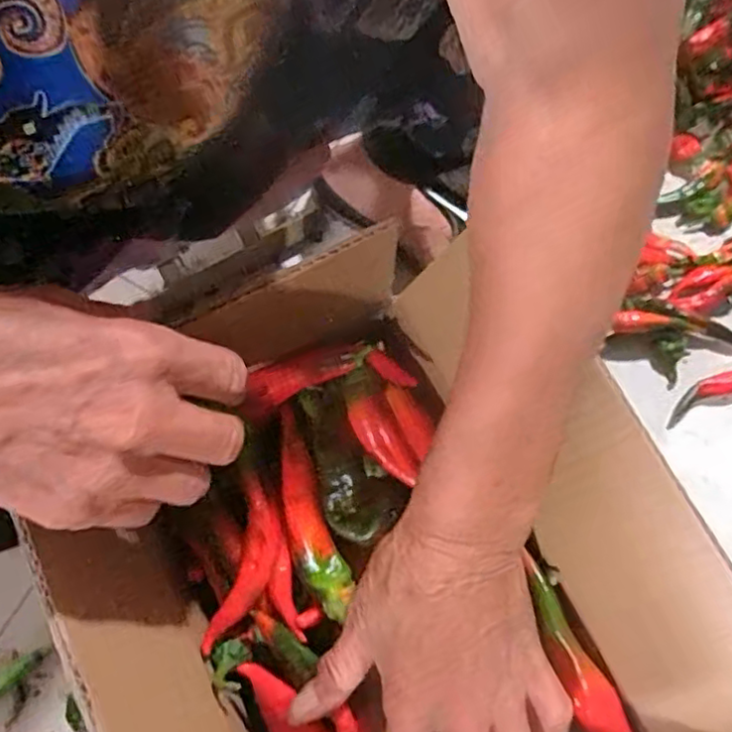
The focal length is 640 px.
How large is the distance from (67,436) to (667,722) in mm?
295

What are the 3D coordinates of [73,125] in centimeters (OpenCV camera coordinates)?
(-14.6, -12.0, 31.8)

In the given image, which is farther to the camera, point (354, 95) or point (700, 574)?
point (354, 95)

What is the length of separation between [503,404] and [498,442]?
18mm

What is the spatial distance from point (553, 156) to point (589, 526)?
168mm

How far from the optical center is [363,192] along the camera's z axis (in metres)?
0.635

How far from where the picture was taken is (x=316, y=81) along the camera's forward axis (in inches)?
15.89

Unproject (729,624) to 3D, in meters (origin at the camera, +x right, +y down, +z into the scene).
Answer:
(0.150, 0.107, 0.264)

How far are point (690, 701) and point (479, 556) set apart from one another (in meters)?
0.116

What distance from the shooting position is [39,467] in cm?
20.5

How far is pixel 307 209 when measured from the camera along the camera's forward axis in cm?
71.7

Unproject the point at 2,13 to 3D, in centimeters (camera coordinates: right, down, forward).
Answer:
(-14.5, -14.0, 25.4)

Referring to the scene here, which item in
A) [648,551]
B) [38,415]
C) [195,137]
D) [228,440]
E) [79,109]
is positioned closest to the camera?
[38,415]

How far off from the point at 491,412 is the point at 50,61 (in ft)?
0.810

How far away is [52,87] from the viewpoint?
11.59 inches

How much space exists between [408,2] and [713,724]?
380 mm

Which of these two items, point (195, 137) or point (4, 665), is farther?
point (4, 665)

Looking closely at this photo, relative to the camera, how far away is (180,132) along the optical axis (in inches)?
14.82

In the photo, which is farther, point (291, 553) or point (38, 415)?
point (291, 553)

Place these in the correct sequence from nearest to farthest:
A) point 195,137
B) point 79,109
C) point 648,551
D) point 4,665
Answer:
point 648,551
point 79,109
point 195,137
point 4,665

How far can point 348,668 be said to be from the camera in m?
0.304

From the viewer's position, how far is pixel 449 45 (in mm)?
340

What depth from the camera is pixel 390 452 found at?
0.345 metres
